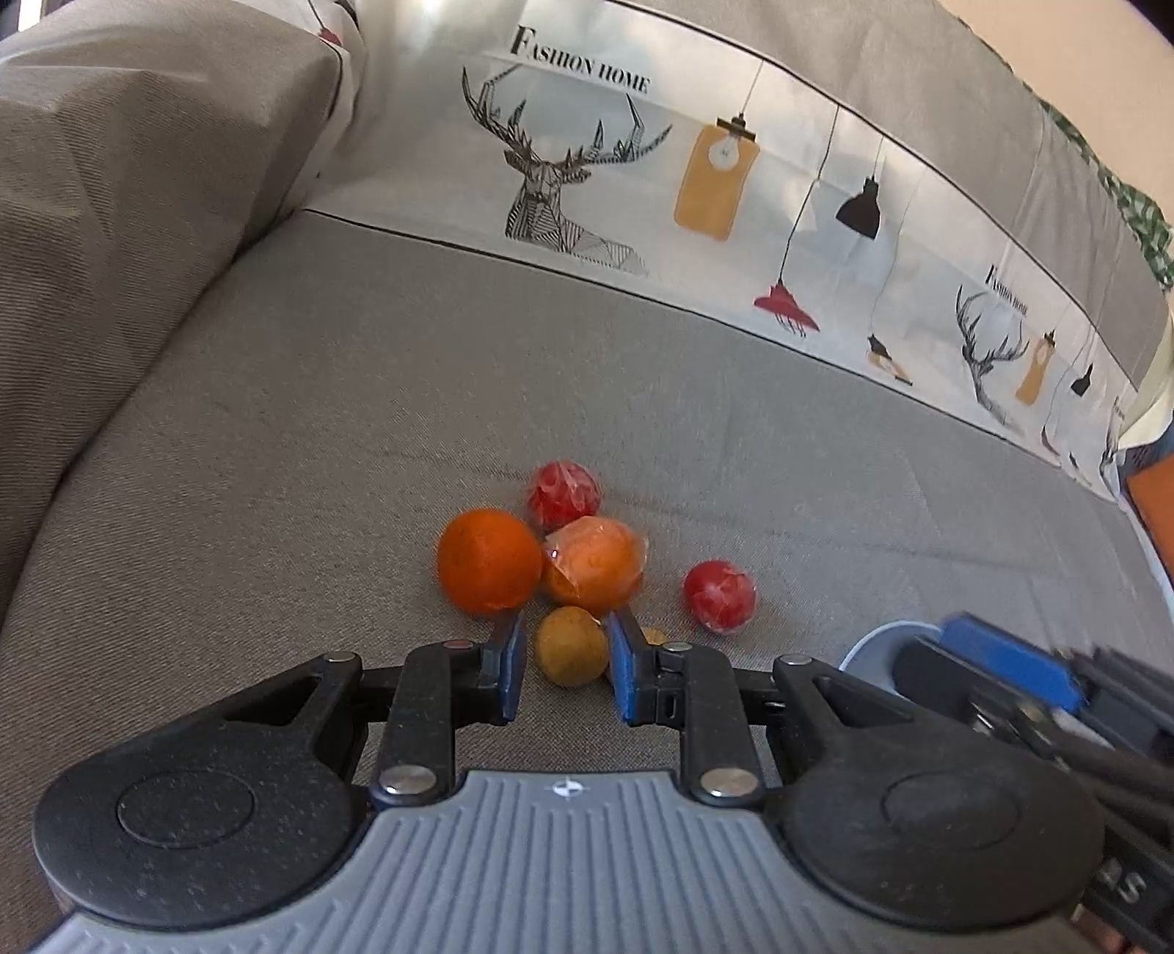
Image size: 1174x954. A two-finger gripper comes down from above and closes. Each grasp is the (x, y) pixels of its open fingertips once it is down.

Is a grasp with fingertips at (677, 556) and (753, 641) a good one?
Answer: Yes

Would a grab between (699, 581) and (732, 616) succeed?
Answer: No

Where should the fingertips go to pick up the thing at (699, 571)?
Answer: [[681, 539], [737, 679]]

